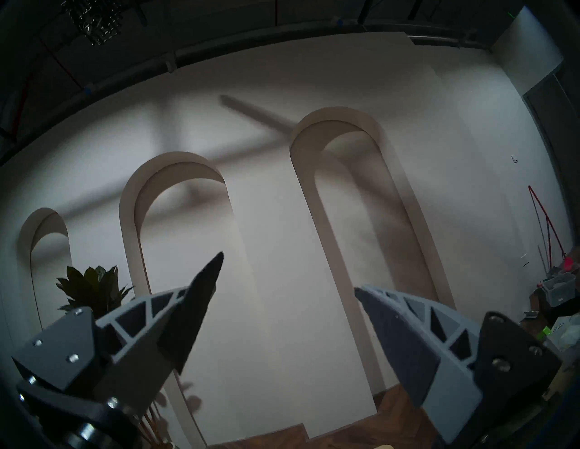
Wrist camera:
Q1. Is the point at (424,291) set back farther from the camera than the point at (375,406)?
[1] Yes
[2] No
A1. 1

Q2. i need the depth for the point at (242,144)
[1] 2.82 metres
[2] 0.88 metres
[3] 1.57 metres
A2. 3

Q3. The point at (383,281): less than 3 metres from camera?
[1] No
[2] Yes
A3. 2

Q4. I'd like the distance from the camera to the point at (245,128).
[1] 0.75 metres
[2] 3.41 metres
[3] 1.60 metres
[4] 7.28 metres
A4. 3

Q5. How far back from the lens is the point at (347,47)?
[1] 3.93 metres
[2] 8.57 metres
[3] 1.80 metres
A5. 3

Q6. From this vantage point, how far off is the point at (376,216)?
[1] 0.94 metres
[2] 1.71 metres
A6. 2

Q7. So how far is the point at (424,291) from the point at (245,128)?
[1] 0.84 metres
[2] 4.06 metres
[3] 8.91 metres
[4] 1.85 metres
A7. 4

